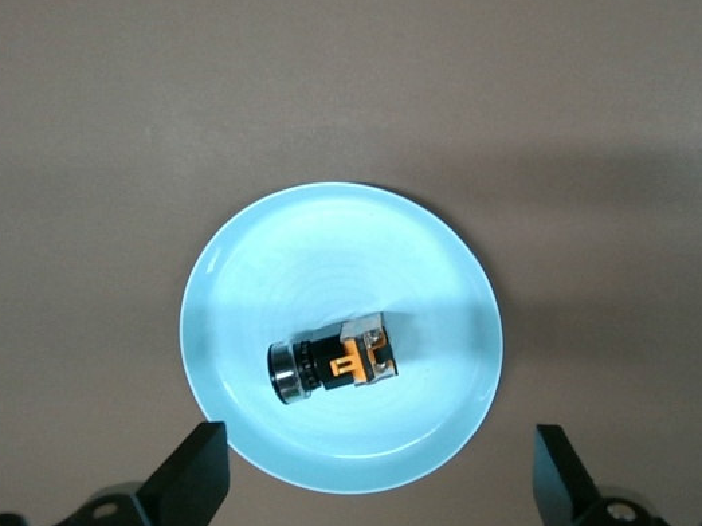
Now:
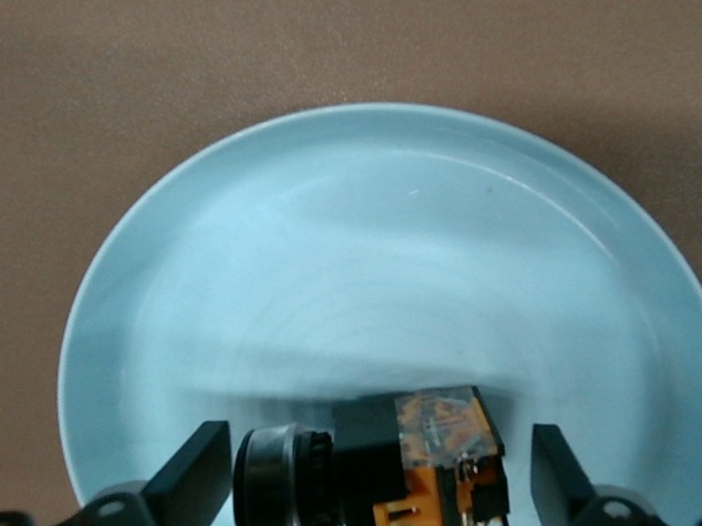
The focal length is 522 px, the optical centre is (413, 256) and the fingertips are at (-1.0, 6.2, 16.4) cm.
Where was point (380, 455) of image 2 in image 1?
[331, 340]
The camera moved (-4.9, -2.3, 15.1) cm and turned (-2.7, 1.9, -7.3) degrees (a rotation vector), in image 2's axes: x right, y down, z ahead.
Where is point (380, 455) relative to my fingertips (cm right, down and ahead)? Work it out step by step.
Same point in image 1: (331, 340)
Lens distortion: small
Corrected for the turn = (331, 340) rotated by (2.7, -1.9, 7.3) degrees = (305, 303)
Parallax in y = 303 − 455 = -152 px
Pixels from centre = 303 − 256 = 47 px
Depth = (focal length × move down − pixels from centre × move ahead) ÷ parallax = (522 × (-2.3) − 47 × 15.1) ÷ (-152) = (-1200.6 − 709.7) ÷ (-152) = -1910.3 ÷ (-152) = 12.6 cm
Right of the camera = (x − centre x) × depth ÷ focal length = (380 − 413) × 12.6 ÷ 522 = -0.8 cm
Down from the camera = (y − centre y) × depth ÷ focal length = (455 − 256) × 12.6 ÷ 522 = 4.8 cm
Offset = (right, down, depth) − fingertips = (-0.8, 4.8, 12.6) − (-1.0, 6.2, 16.4) = (0.2, -1.4, -3.8) cm
Is that point where the fingertips would close? maybe
